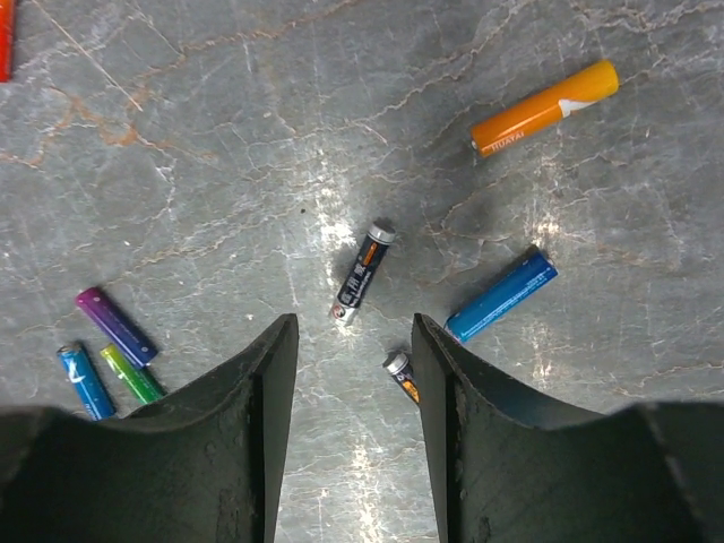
Relative to the gripper, is the orange battery near <594, 84> on the left? (Y/N) Answer: N
Would the orange battery near <594, 84> remain out ahead of the end effector after it moves 1 inch forward? (Y/N) Answer: Y
Which is closer to the hand's fingertips, the blue battery near <536, 270> or the dark grey battery near <398, 367>? Answer in a sentence. Answer: Between the dark grey battery near <398, 367> and the blue battery near <536, 270>, the end-of-arm tool is nearest to the dark grey battery.
